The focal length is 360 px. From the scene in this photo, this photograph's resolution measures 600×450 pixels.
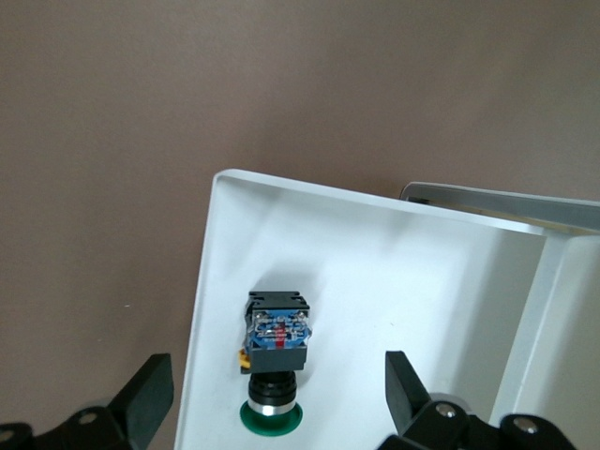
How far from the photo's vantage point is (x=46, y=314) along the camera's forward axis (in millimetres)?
271

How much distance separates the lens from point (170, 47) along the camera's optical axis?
256 mm

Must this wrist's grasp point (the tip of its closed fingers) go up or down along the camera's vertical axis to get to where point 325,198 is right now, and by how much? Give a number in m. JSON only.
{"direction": "up", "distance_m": 0.077}

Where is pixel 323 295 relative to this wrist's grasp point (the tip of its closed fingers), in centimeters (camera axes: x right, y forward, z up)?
(2.4, 6.6, 1.6)

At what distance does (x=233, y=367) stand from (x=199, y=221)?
0.12 meters

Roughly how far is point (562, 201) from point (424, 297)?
106mm

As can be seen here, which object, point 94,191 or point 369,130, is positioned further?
point 369,130

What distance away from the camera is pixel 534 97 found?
0.34 metres

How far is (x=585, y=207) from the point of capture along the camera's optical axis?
0.16 meters

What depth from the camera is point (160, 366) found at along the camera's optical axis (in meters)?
0.14

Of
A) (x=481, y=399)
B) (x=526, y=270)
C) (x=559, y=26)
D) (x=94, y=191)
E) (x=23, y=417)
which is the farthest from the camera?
(x=559, y=26)

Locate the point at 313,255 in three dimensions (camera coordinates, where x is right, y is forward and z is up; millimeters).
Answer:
(7, 222, -18)

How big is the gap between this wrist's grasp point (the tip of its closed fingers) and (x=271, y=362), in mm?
44

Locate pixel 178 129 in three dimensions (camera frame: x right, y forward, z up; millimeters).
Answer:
(-92, 268, 72)

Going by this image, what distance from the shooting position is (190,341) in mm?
214

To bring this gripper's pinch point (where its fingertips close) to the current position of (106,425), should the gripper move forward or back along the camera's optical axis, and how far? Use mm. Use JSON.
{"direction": "back", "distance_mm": 64}

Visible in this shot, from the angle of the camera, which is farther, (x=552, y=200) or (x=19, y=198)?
(x=19, y=198)

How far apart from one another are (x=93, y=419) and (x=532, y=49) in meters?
0.41

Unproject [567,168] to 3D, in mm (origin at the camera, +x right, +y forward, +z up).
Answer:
(265, 359, 58)

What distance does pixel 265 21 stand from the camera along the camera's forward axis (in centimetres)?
26.8

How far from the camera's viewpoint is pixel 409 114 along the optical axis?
1.015 ft

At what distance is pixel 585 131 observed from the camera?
0.36 m

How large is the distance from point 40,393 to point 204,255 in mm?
204

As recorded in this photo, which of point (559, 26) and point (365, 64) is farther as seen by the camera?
point (559, 26)

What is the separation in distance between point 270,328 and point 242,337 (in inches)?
1.26

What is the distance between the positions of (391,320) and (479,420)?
5.57 inches

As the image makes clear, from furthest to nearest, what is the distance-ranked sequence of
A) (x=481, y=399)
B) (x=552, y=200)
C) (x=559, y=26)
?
1. (x=559, y=26)
2. (x=481, y=399)
3. (x=552, y=200)
